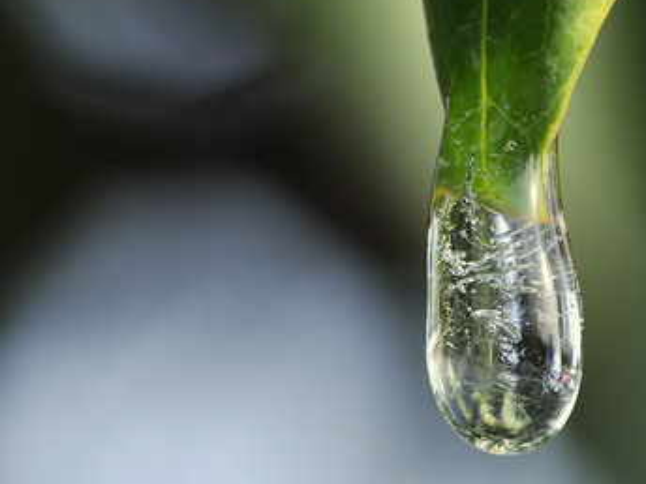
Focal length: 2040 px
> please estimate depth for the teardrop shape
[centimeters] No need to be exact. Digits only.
7
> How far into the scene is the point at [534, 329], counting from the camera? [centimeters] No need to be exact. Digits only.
7
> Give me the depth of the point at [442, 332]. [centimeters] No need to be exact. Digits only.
7
